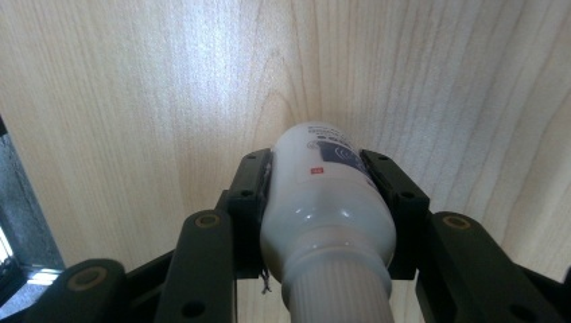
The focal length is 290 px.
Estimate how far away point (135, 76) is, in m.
0.120
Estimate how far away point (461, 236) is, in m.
0.066
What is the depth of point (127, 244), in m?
0.162
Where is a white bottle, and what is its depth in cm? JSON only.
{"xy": [327, 237], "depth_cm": 6.2}
